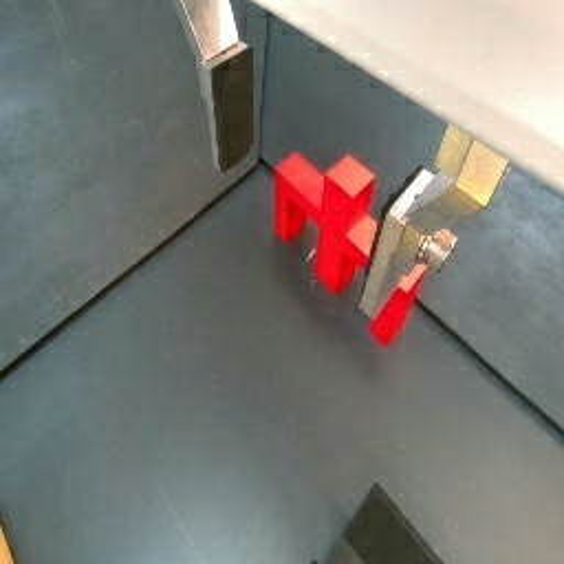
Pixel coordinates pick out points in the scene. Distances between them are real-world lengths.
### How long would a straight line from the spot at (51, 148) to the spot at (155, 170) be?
9.5 centimeters.

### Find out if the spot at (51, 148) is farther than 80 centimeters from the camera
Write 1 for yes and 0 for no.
0

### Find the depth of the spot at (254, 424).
29.4 centimeters.

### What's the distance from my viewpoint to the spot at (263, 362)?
32.1 centimeters.

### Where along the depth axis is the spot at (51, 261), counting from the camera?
32.5 centimeters.

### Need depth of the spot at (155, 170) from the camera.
37.0 centimeters.

